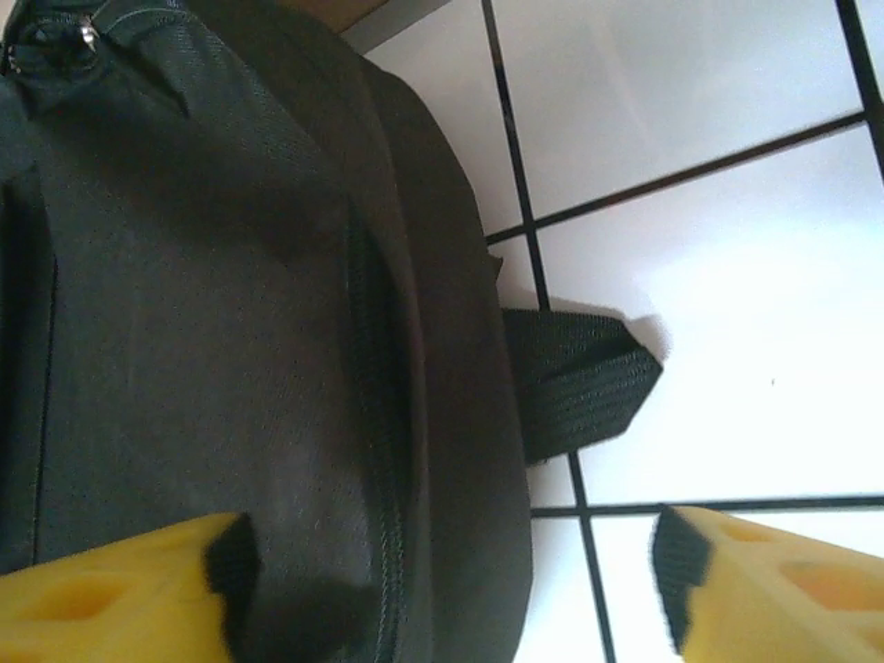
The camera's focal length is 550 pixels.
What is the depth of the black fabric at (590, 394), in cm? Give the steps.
Real size ~ 4.3 cm
Edge pixels: (577, 314), (598, 440)
Size in pixels = sqrt((598 - 577)**2 + (440 - 314)**2) = 128 px
Distance = focal length * real size / size in pixels = 550 * 4.3 / 128 = 18.5 cm
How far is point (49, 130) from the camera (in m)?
0.22
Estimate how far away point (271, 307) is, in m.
0.12
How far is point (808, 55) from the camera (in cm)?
15.0
